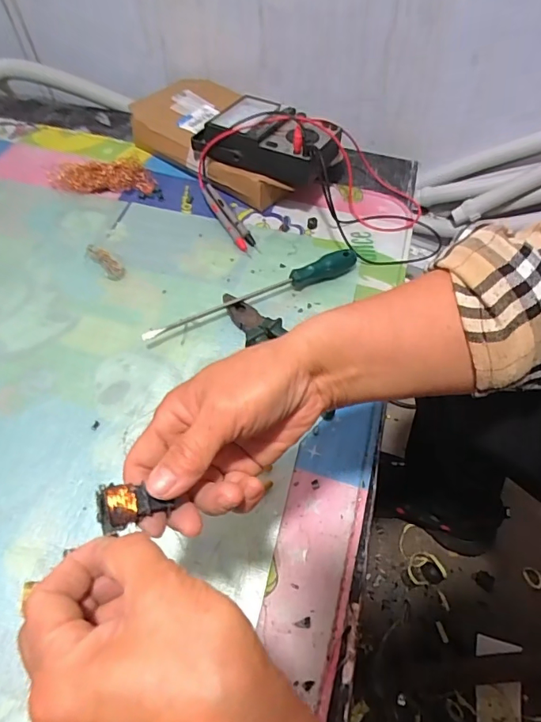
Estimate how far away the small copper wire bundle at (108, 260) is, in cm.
60.8
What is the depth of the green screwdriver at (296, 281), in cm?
57.7
